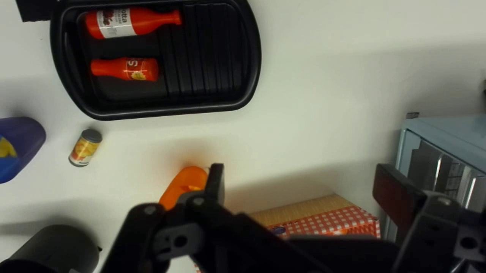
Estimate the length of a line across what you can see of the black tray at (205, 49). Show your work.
Actual size ≈ 25.8 cm
Edge pixels: (54, 60), (261, 60)
Apparent size = 261 − 54 = 207 px
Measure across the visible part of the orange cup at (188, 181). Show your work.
Actual size ≈ 8.1 cm
Edge pixels: (160, 199), (206, 171)
Apparent size = √((206 − 160)² + (199 − 171)²) = 54 px
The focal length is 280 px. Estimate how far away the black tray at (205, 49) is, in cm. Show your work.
Depth = focal length × actual size / apparent size = 280 × 25.8 / 207 = 34.9 cm
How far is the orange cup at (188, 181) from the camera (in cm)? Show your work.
Depth = focal length × actual size / apparent size = 280 × 8.1 / 54 = 42.0 cm
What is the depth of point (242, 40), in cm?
36.9
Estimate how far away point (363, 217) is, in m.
0.385
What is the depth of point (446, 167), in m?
0.343
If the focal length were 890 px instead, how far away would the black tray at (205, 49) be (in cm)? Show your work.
Depth = focal length × actual size / apparent size = 890 × 25.8 / 207 = 110.9 cm
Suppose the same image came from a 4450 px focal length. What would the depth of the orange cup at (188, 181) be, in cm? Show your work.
Depth = focal length × actual size / apparent size = 4450 × 8.1 / 54 = 667.5 cm
